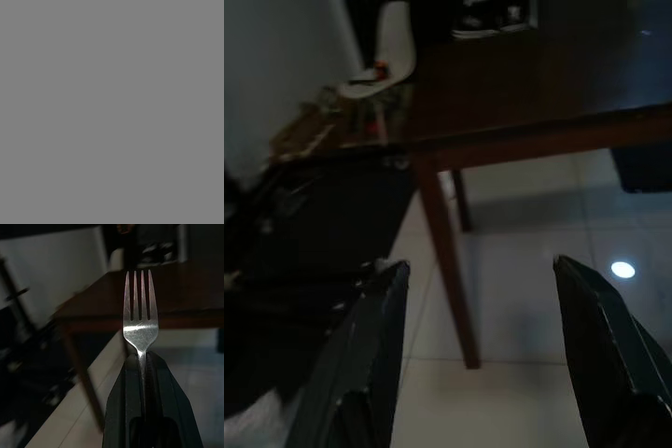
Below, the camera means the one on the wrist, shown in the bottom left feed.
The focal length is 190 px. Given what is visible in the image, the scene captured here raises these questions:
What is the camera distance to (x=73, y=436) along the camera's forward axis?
0.888 meters

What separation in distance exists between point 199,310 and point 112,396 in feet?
1.475

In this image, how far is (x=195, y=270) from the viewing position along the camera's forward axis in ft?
2.820

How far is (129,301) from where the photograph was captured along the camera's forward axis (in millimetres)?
131

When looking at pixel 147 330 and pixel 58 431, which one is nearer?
pixel 147 330

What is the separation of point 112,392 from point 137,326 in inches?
1.97

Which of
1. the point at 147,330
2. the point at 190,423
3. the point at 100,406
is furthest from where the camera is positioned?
the point at 100,406

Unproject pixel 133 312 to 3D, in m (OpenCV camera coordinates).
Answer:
(0.014, -0.016, 0.122)

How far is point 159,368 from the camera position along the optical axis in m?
0.087

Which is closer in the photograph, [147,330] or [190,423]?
[190,423]

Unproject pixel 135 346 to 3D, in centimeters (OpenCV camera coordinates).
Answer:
(1.4, 0.6, 10.9)

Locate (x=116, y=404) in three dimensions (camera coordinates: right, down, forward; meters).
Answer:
(0.002, 0.026, 0.071)

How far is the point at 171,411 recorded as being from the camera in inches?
2.70

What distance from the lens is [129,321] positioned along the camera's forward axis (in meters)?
0.120

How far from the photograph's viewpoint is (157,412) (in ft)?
0.228

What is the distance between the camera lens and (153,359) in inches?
3.66

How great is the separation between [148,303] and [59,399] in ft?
3.757

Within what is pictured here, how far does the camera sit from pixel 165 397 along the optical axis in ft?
0.239

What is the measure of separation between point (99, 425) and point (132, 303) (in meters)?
0.872

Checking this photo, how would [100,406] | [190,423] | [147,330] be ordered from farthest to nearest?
[100,406] > [147,330] > [190,423]

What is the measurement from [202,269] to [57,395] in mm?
1056

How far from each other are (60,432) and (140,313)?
96.4 centimetres
